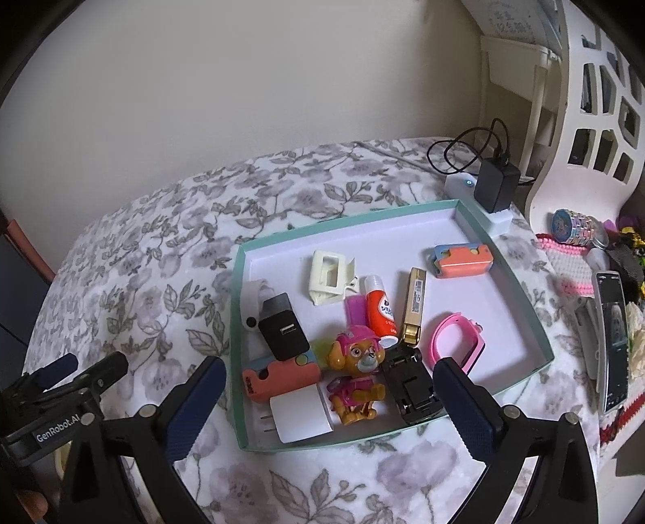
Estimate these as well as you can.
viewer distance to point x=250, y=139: 52.3cm
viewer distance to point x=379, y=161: 43.1cm
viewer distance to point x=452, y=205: 29.6cm
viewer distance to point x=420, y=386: 16.1cm
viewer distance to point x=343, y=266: 25.7cm
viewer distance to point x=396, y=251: 28.9cm
